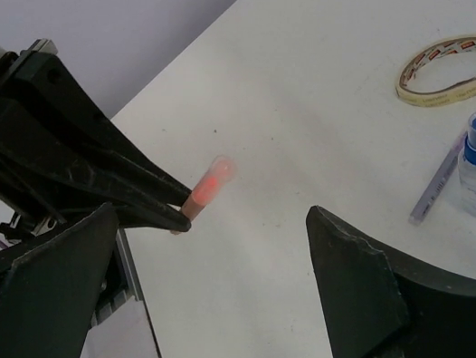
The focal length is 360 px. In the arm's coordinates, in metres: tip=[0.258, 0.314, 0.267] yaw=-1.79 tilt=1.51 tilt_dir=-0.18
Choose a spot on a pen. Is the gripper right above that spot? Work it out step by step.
Pen: pixel (209, 185)
Spot straight below the gripper: (359, 325)
Gap right in the image ≈ -0.013 m
Gap up in the image ≈ 0.028 m
Image right, in the arm's axes = (cos(yaw), sin(yaw)) = (cos(-1.79), sin(-1.79)) = (-0.217, -0.976)
Image up, in the arm's axes = (-sin(yaw), cos(yaw)) = (0.976, -0.217)
Move = gap right × image right + gap up × image up = -0.013 × (-0.217, -0.976) + 0.028 × (0.976, -0.217) = (0.030, 0.007) m
New position = tip + move = (0.258, 0.314) + (0.030, 0.007) = (0.288, 0.321) m
Distance to move = √(0.030² + 0.007²) = 0.031 m
Lined up (within 0.02 m)? 0.031 ≥ 0.02, so no
